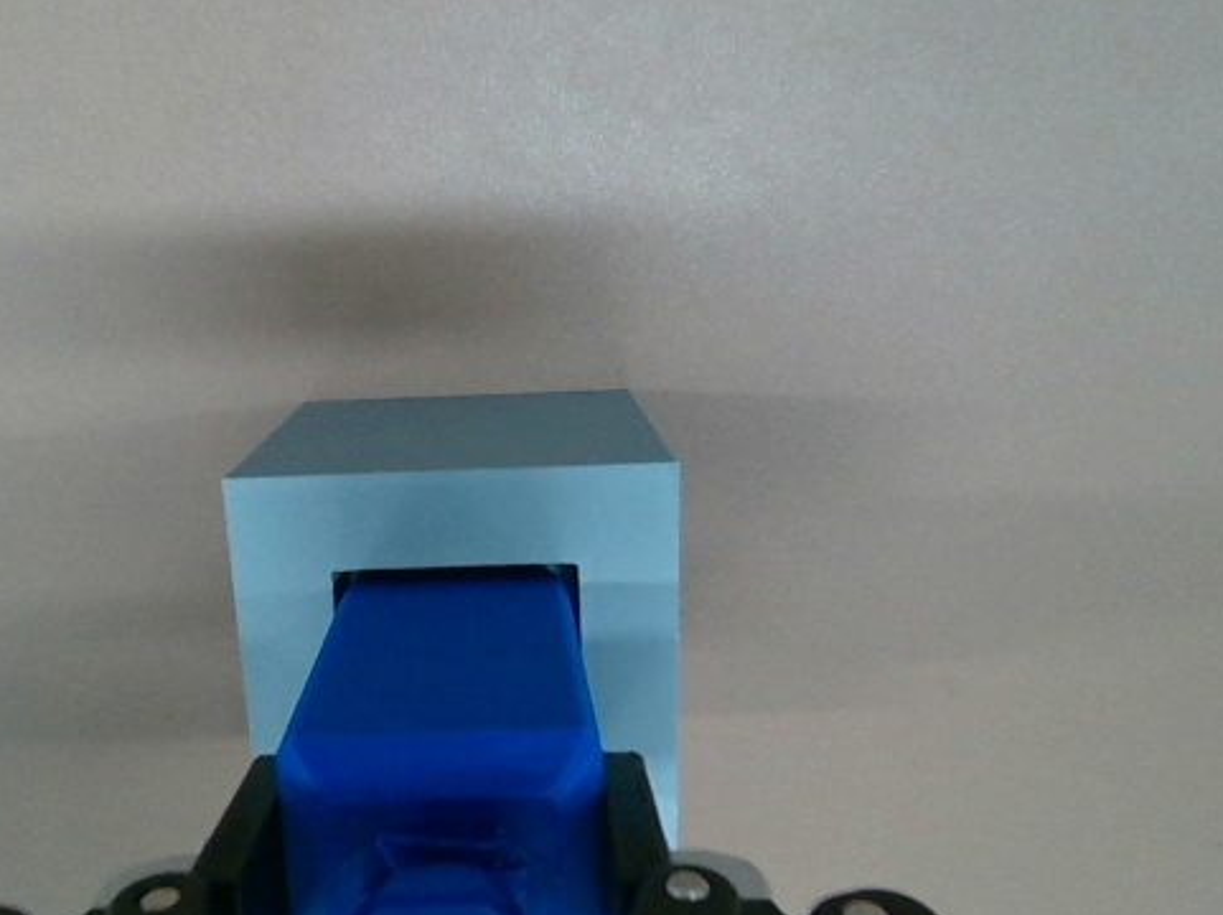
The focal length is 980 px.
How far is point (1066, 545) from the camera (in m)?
0.282
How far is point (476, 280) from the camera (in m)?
0.262
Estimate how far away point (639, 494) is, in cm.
19.2
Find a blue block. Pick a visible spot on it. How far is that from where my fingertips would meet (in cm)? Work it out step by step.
Where the fingertips would meet: pixel (455, 778), depth ≈ 15.5 cm
Blue block: pixel (446, 809), depth ≈ 13.3 cm
Ahead = object depth - fingertip depth = 13.3 - 15.5 = -2.2 cm
Right of the fingertips ≈ 0.0 cm
Down from the fingertips ≈ -0.3 cm
Total distance = √(ahead² + right² + down²) = √((-2.2)² + 0.0² + (-0.3)²) = 2.2 cm
